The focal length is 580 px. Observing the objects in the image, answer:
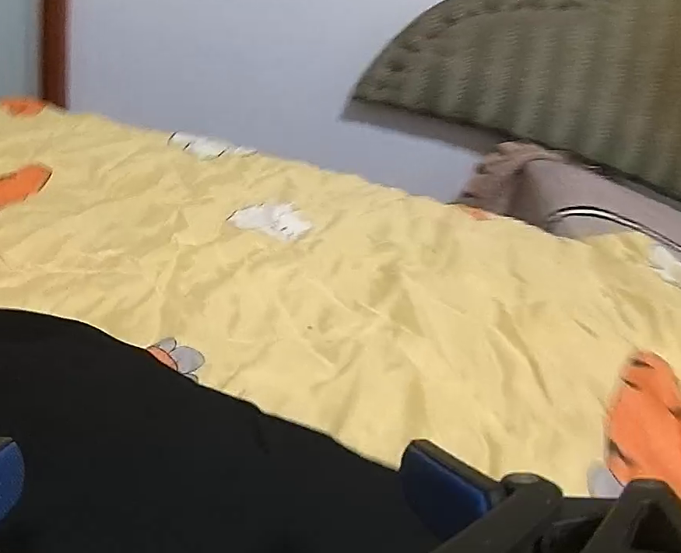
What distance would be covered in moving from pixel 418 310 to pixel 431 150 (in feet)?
2.656

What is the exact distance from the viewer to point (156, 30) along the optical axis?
1.141m

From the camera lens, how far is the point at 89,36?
117.2 cm

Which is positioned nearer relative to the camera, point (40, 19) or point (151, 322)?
point (151, 322)

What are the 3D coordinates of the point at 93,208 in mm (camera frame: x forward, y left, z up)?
(427, 194, 56)

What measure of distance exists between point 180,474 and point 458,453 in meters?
0.138

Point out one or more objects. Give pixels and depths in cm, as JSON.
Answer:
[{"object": "yellow bedspread", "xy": [311, 276], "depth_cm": 39.4}, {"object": "pants", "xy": [93, 432], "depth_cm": 23.0}]

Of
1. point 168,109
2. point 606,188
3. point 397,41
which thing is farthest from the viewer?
point 168,109

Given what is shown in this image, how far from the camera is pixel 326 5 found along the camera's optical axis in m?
1.055

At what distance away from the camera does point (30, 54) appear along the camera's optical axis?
114.7 cm

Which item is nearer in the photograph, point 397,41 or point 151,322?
point 151,322

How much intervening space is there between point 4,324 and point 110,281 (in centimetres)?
8.3

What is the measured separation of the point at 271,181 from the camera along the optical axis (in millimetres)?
530

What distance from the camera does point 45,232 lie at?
0.380 meters

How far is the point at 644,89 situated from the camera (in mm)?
944

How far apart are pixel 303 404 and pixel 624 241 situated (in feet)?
1.535

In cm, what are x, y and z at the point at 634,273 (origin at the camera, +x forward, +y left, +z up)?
(52.1, -29.4, 0.7)

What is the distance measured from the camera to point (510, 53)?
0.985 m
